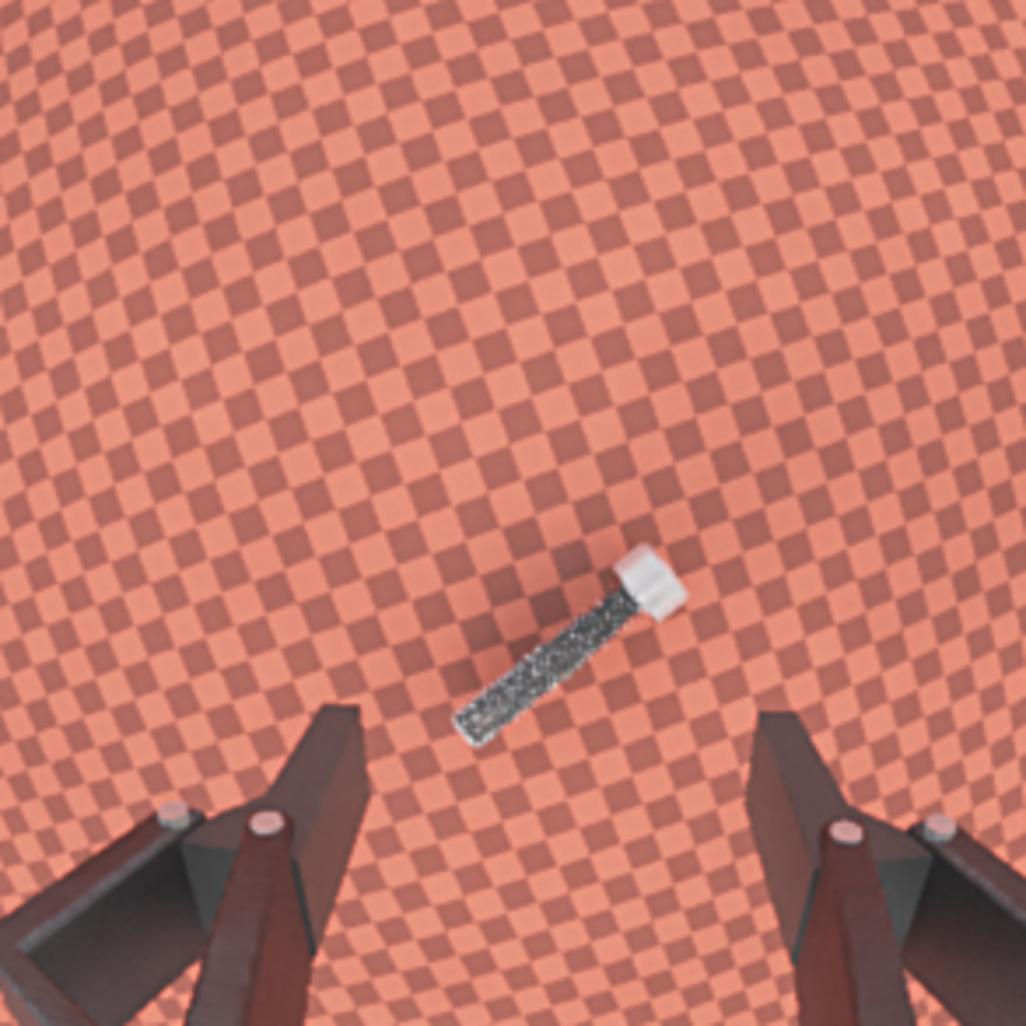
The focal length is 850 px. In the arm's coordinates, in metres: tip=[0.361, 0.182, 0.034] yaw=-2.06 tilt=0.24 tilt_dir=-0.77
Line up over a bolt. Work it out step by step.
Bolt: at (572, 646)
Going straight down, the gripper lands at: (548, 703)
Error right in the image: about 0.004 m
Error up in the image: about 0.016 m
Image right, in the arm's axes = (cos(yaw), sin(yaw)) = (cos(-2.06), sin(-2.06)) = (-0.470, -0.883)
Image up, in the arm's axes = (-sin(yaw), cos(yaw)) = (0.883, -0.470)
Move = error right * image right + error up * image up = 0.004 * (-0.470, -0.883) + 0.016 * (0.883, -0.470) = (0.012, -0.011) m
Goal = tip + move = (0.361, 0.182) + (0.012, -0.011) = (0.373, 0.171) m
Length of the move = sqrt(0.012^2 + (-0.011)^2) = 0.016 m
Lined up already (within 0.02 m)? 0.016 < 0.02, so yes
